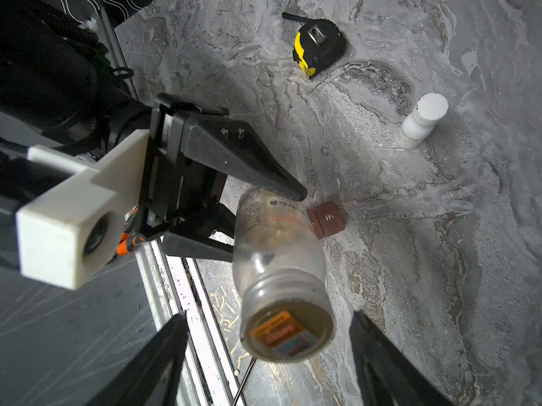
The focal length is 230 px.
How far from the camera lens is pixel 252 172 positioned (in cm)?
13.7

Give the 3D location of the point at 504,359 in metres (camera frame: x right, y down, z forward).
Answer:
(0.258, 0.162, 0.259)

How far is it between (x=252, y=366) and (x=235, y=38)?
1.642 feet

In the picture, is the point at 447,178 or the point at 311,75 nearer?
the point at 447,178

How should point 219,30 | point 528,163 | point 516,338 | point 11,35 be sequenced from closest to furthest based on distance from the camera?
point 11,35
point 516,338
point 528,163
point 219,30

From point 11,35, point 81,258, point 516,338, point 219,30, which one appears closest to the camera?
point 81,258

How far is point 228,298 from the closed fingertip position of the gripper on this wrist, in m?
0.255

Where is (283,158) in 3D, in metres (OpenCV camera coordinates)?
(0.019, -0.065, 0.352)

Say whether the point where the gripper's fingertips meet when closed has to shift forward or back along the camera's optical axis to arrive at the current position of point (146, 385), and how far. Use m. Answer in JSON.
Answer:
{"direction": "back", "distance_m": 0.030}

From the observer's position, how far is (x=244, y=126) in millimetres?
168

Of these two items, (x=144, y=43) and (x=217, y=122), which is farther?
(x=144, y=43)

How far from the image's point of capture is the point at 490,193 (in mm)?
289

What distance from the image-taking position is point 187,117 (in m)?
0.129

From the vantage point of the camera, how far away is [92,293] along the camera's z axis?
1.200 feet

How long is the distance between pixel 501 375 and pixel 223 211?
345 millimetres

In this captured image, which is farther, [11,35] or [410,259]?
[410,259]

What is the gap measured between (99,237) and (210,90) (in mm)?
367

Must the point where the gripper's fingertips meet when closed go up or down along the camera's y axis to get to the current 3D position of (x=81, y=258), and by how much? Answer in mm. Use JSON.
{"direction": "up", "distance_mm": 28}

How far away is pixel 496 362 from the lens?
260 millimetres

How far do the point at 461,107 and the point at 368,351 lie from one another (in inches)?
14.57

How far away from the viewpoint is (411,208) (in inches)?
11.96

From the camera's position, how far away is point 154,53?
0.445 m

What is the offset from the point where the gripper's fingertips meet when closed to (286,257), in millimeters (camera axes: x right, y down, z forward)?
(9, -25, 7)

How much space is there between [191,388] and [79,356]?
0.189 m

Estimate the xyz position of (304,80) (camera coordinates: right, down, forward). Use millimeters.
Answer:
(55, -189, 369)

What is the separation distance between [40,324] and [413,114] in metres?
0.624

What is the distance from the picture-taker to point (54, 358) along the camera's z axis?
0.358 metres
